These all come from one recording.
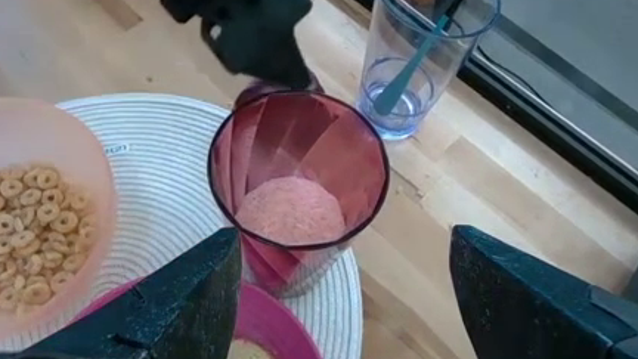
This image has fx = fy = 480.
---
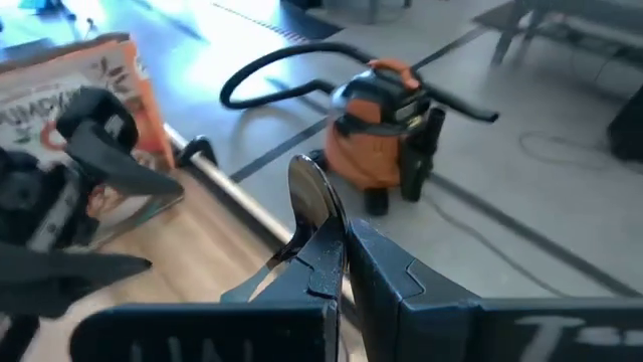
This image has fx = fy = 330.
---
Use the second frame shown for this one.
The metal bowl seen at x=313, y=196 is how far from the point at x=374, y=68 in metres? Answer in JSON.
{"estimate_m": 1.368}
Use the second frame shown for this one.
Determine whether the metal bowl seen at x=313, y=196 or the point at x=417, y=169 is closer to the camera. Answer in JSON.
{"estimate": "metal bowl seen at x=313, y=196"}
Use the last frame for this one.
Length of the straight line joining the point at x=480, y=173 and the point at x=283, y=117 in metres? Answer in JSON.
{"estimate_m": 1.214}
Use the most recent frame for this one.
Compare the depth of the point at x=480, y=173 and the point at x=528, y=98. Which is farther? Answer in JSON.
{"estimate": "point at x=528, y=98"}
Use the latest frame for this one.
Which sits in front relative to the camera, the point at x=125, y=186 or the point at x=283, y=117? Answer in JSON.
{"estimate": "point at x=125, y=186"}
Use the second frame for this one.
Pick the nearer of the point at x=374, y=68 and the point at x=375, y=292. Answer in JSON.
{"estimate": "point at x=375, y=292"}
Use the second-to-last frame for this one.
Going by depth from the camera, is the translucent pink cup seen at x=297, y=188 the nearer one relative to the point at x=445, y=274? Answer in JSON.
{"estimate": true}
